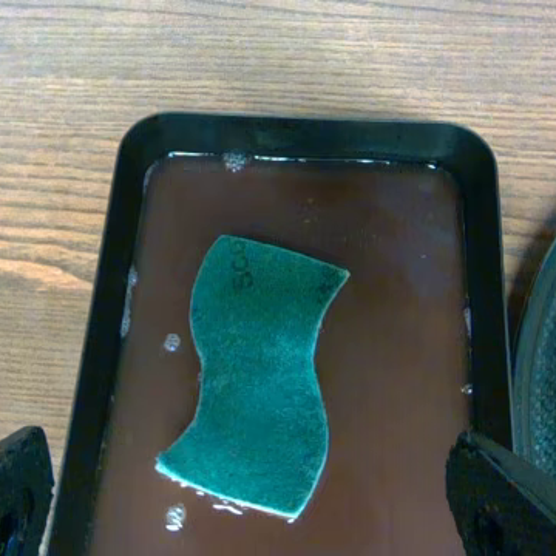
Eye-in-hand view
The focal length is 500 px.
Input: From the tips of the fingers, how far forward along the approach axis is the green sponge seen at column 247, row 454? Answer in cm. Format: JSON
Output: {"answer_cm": 9.0}
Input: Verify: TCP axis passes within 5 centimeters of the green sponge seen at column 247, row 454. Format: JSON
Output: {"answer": false}
